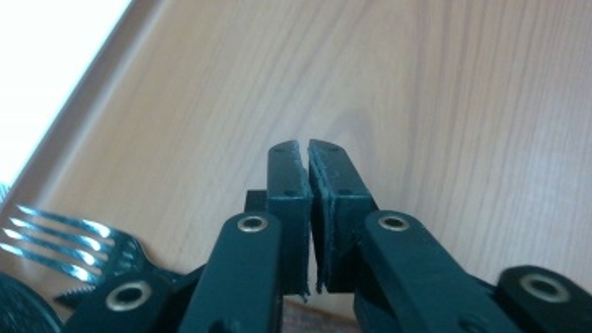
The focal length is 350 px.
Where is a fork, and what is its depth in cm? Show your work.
Pixel: (86, 243)
Edges: (80, 280), (100, 224)
Size in the image = √((100 - 80)² + (280 - 224)²) = 59 px
True size ≈ 2.4 cm
Depth = focal length × true size / size in the image = 350 × 2.4 / 59 = 14.2 cm
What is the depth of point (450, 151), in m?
0.124
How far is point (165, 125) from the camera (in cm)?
16.4
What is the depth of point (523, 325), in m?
0.056
